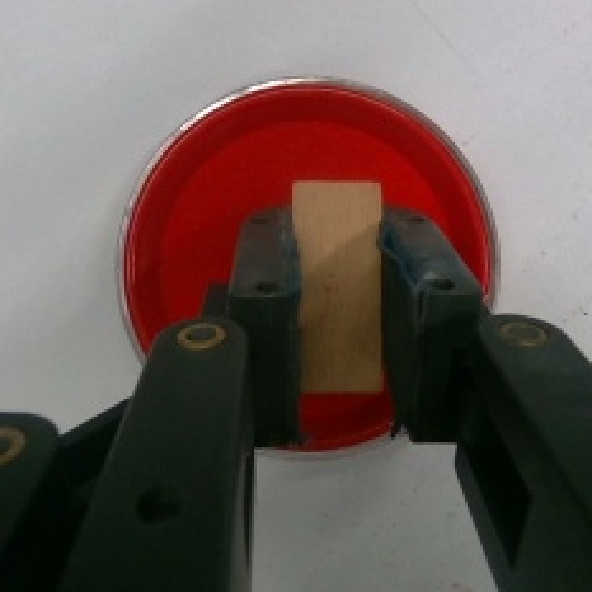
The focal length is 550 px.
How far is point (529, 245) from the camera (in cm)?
12.6
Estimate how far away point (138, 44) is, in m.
0.131
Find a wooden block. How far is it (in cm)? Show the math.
Position in the image: (336, 207)
Opposite edges: (336, 184), (336, 390)
Span in pixels = 390 - 184 = 206 px
Real span: about 3.7 cm
Depth = focal length * real span / span in pixels = 550 * 3.7 / 206 = 9.9 cm
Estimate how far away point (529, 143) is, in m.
0.126
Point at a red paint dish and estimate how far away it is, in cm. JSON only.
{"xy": [298, 130], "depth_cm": 11.7}
